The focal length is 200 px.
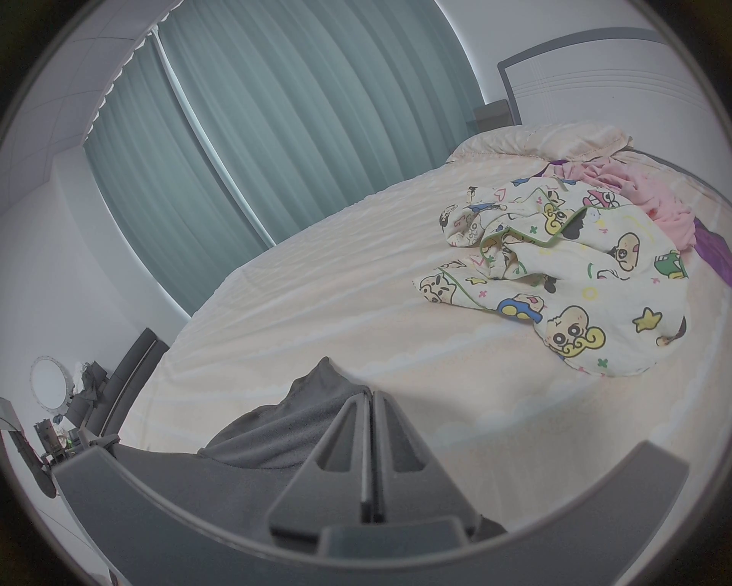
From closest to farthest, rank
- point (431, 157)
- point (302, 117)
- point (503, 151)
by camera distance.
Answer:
point (503, 151)
point (302, 117)
point (431, 157)

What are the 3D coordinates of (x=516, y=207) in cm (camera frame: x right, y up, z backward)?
(18.6, 10.6, -19.6)

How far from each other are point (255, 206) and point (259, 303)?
3.753ft

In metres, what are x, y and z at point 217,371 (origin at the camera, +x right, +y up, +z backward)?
(-0.295, -0.155, -0.320)

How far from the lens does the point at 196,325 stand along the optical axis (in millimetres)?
672

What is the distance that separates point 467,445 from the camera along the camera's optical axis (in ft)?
0.344

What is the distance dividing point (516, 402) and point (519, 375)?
0.072 feet

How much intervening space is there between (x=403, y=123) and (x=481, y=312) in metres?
1.347

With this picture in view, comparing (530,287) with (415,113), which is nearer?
(530,287)

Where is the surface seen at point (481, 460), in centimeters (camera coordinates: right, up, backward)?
(7.6, -10.9, -9.3)

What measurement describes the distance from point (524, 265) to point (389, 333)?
0.154 meters

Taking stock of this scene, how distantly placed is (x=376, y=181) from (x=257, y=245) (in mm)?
1030

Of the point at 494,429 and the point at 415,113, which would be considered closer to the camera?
the point at 494,429

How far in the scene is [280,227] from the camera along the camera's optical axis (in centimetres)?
136.3

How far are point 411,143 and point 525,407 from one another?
142.6cm

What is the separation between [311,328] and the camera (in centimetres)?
29.2

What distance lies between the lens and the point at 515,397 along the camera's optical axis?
0.112m

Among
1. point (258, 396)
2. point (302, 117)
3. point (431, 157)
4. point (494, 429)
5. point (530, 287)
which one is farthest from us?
point (431, 157)

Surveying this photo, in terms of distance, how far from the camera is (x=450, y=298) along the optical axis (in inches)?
7.94

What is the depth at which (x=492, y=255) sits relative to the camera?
197mm

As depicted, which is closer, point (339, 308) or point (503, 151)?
point (339, 308)

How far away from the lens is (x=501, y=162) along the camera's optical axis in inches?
19.45

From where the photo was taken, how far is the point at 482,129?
972mm
